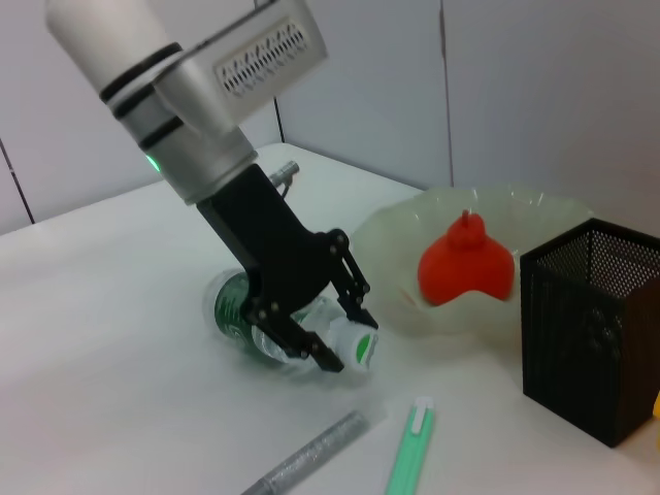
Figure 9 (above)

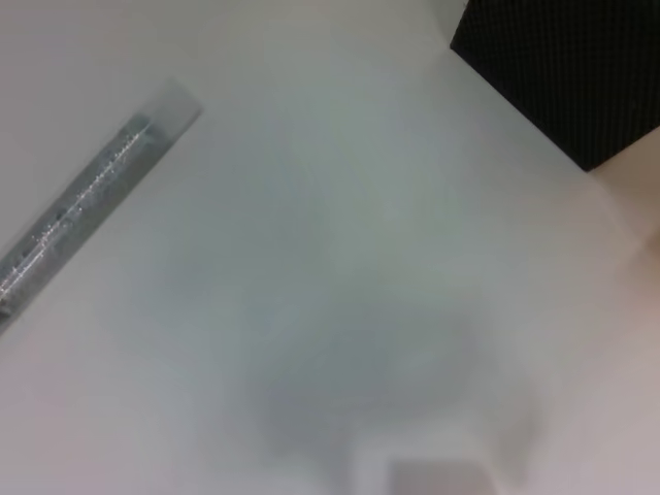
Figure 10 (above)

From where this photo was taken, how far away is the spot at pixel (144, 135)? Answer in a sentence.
The distance from the camera to the spot at pixel (144, 135) is 22.0 cm.
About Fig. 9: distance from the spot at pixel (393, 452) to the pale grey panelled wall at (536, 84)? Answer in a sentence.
Going straight from the spot at pixel (393, 452) to the pale grey panelled wall at (536, 84) covers 36.3 cm.
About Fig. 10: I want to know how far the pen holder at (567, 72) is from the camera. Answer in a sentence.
Relative to the camera, the pen holder at (567, 72) sits at a depth of 19.6 cm.
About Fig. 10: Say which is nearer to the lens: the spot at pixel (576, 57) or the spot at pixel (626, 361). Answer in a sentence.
Checking the spot at pixel (576, 57) against the spot at pixel (626, 361), the one with less depth is the spot at pixel (576, 57).
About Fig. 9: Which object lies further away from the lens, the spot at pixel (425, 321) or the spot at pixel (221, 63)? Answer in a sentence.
Of the spot at pixel (425, 321) and the spot at pixel (221, 63), the more distant from the viewpoint is the spot at pixel (425, 321).
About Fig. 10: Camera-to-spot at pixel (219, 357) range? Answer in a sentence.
Along the camera's viewing axis, the spot at pixel (219, 357) is 21.6 cm out.
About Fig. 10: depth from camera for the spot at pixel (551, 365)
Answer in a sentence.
The estimated depth of the spot at pixel (551, 365) from the camera is 22.0 cm.
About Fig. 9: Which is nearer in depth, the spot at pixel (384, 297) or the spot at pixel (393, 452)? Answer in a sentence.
Of the spot at pixel (384, 297) and the spot at pixel (393, 452), the shallower in depth is the spot at pixel (393, 452).
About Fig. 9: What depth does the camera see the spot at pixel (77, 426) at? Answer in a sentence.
Seen from the camera, the spot at pixel (77, 426) lies at a depth of 47.3 cm.
